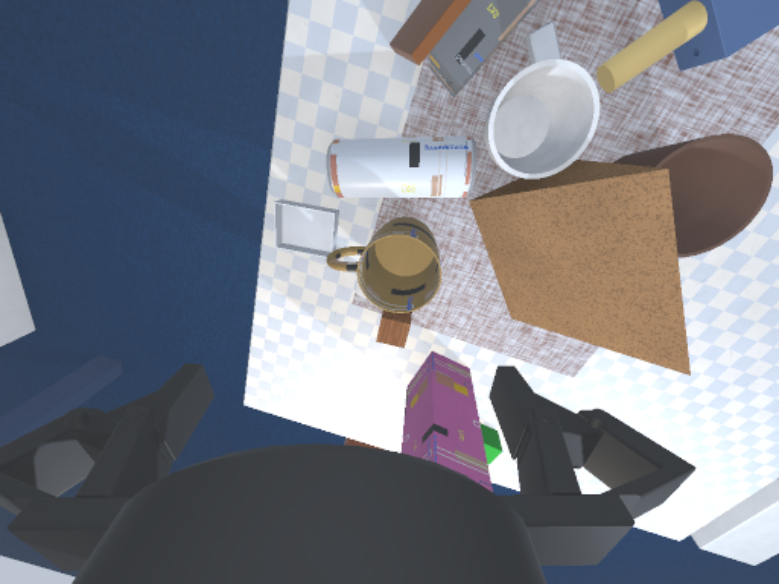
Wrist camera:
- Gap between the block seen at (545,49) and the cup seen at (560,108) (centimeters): 0.7 centimetres
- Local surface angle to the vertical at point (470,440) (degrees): 0 deg
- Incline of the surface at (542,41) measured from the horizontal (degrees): 0 deg
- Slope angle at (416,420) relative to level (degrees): 90 deg
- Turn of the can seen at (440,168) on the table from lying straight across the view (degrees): 1 deg
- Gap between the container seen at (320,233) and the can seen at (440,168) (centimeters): 2.1 centimetres
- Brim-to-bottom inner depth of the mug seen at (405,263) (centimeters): 8.2 centimetres
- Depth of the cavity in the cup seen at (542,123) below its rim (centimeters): 6.3 centimetres
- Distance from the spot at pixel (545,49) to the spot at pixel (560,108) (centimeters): 4.8 centimetres
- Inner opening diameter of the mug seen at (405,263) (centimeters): 7.5 centimetres
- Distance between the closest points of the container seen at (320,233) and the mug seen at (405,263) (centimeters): 1.4 centimetres
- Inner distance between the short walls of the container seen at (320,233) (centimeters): 6.5 centimetres
